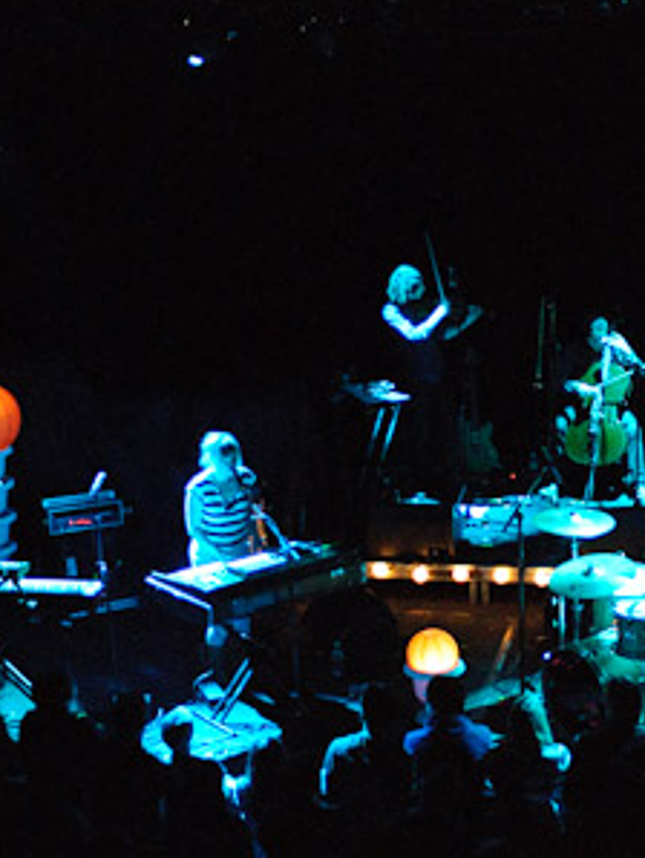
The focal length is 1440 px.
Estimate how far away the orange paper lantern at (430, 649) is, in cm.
799.2
